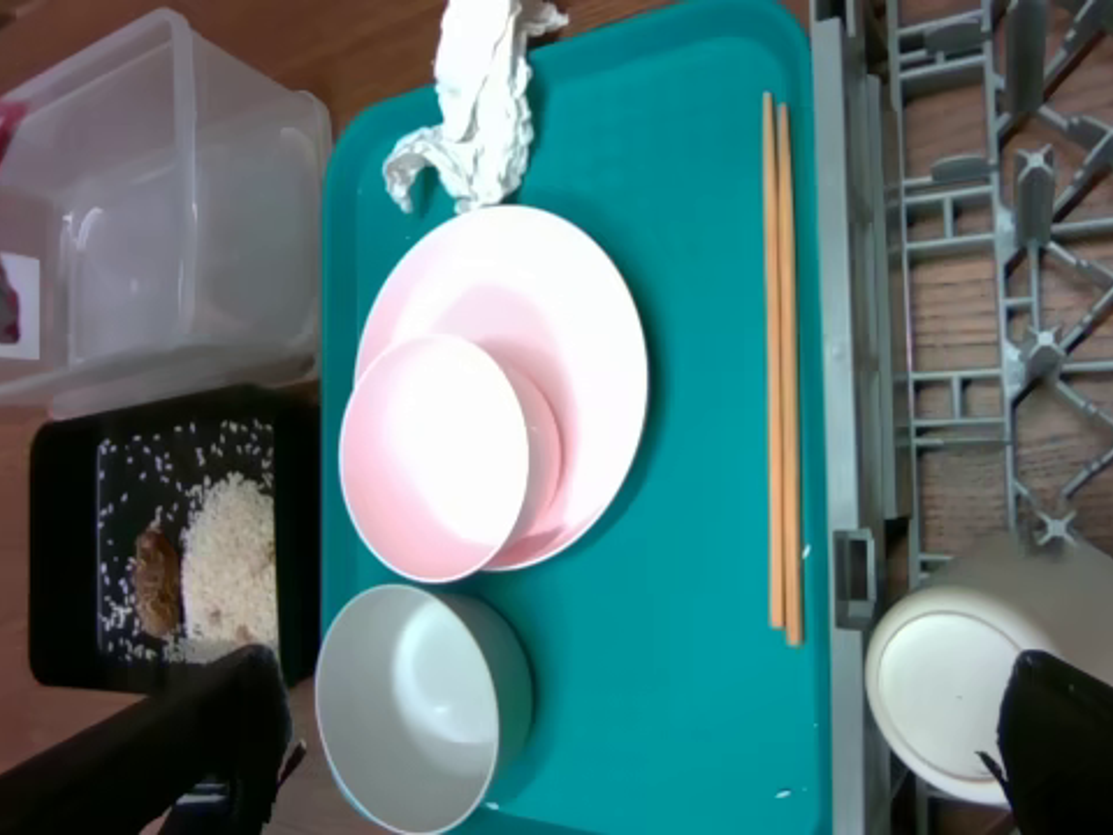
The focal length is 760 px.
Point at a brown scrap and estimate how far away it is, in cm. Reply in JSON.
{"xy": [156, 564], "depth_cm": 50.6}
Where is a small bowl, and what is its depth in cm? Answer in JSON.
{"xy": [450, 453], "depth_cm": 41.7}
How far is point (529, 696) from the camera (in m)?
0.38
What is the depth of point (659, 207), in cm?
36.9
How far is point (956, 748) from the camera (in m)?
0.20
